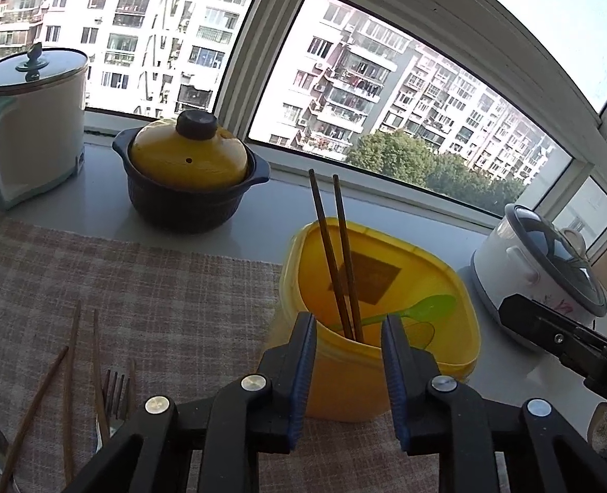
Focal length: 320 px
range to the yellow lid at [190, 173]:
308 mm.
range to the white cooker at [537, 277]:
365 mm.
range to the checked cloth at [86, 287]:
260 mm.
